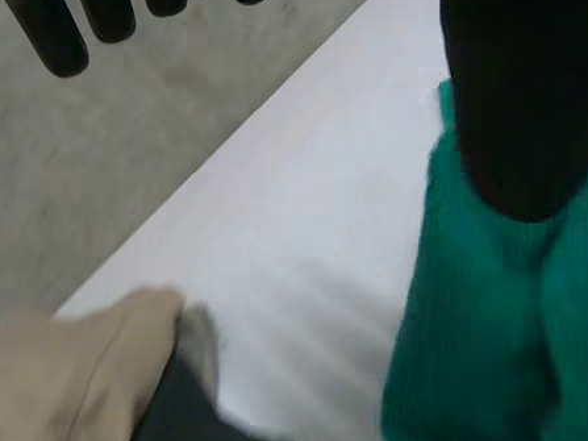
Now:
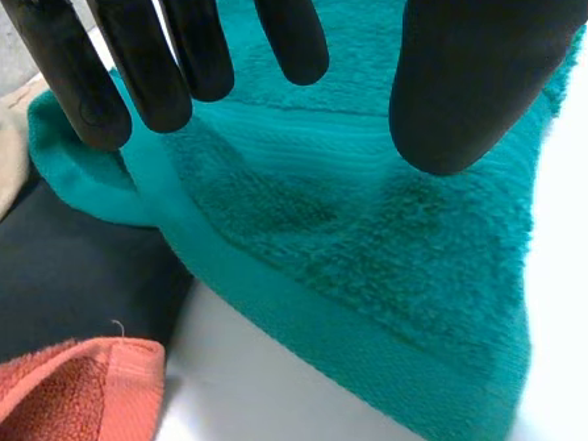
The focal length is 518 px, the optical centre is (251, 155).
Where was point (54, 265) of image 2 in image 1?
out of view
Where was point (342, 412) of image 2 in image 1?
out of view
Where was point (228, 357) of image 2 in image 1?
out of view
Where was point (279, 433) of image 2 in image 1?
out of view
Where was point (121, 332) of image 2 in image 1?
out of view
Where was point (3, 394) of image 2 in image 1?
out of view
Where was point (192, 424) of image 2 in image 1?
out of view
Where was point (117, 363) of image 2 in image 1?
out of view
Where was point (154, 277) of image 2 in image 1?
out of view
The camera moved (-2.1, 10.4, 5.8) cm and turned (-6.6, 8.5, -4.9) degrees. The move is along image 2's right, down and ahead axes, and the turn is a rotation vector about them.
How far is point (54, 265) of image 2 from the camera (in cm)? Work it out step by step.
Same point in image 1: out of view, so can't triangulate
Depth ≈ 18.6 cm
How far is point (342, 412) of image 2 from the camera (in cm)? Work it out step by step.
Same point in image 1: out of view, so can't triangulate
Depth ≈ 14.0 cm
